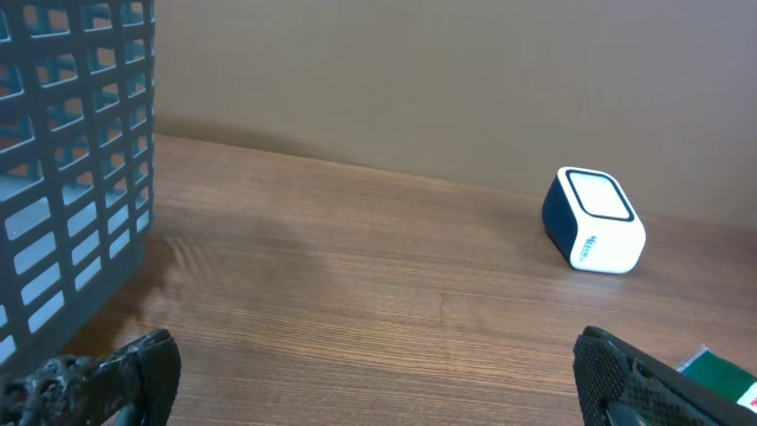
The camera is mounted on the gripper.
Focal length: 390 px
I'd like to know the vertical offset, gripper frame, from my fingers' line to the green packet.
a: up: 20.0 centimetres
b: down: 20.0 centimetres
b
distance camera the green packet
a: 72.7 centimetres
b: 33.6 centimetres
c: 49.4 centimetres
b
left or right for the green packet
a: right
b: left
a
